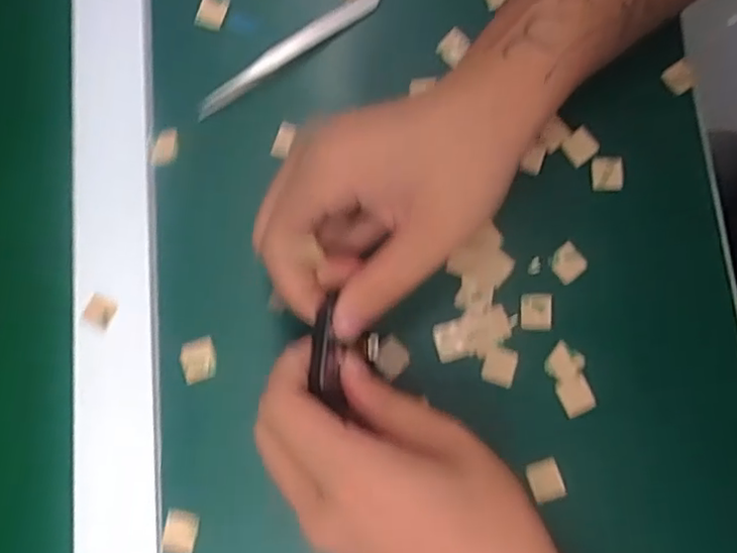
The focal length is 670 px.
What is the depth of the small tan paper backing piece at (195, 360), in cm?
33.4
